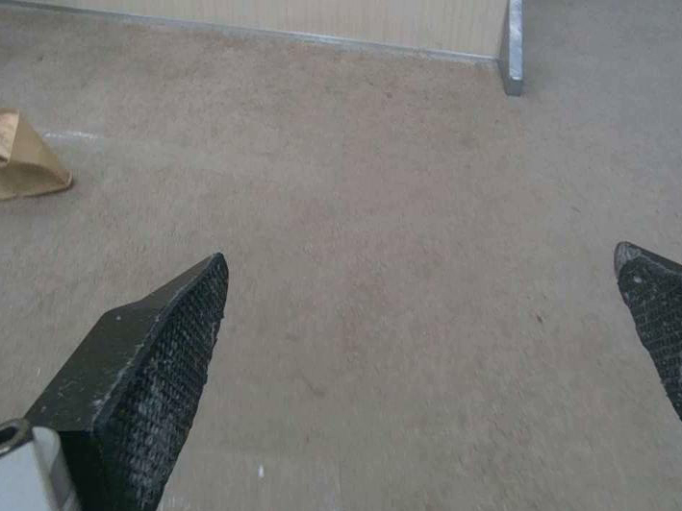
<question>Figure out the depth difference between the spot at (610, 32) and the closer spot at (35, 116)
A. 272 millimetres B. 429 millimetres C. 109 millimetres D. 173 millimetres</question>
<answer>B</answer>
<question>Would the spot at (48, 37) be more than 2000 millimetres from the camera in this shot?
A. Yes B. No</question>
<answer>B</answer>
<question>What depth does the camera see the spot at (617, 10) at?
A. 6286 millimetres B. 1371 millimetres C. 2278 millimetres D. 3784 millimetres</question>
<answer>B</answer>
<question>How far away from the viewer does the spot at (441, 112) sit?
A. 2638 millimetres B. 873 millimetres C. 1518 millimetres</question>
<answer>B</answer>
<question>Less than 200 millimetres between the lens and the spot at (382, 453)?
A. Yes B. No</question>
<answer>B</answer>
